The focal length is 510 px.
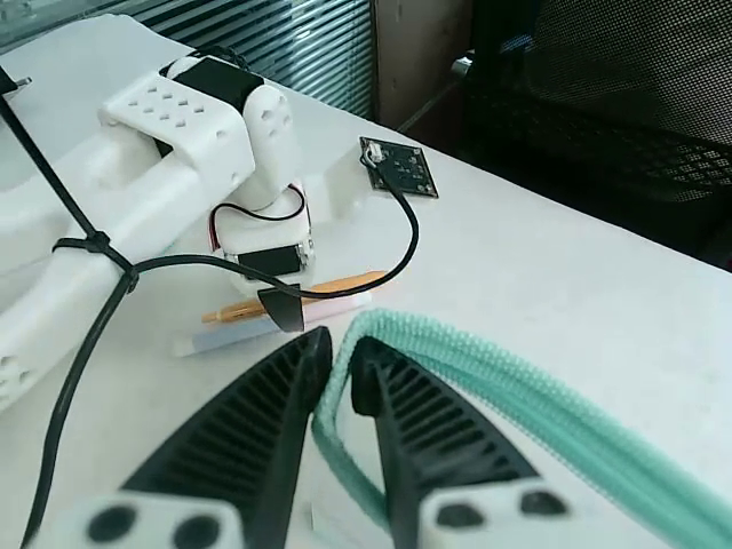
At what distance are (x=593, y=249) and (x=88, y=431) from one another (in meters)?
0.354

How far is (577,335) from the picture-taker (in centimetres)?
34.7

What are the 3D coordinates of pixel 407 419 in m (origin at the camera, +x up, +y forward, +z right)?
(-0.029, 0.102, 0.006)

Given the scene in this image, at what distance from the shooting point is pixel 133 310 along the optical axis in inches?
13.35

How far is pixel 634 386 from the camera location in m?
0.330

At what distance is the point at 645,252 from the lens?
38.9 centimetres

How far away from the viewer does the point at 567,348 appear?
0.342 meters

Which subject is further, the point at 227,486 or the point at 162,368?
the point at 162,368

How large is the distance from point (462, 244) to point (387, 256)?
0.057 meters

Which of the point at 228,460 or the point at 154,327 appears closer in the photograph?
the point at 228,460

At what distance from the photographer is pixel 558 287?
36.7 centimetres

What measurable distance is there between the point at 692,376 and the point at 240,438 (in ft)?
1.094

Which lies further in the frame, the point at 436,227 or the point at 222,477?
the point at 436,227

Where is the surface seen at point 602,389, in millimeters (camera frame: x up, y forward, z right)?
(-72, 328, 142)

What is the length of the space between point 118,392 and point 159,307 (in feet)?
0.200

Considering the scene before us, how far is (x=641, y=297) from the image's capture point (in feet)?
1.205

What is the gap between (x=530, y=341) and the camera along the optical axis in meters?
0.343
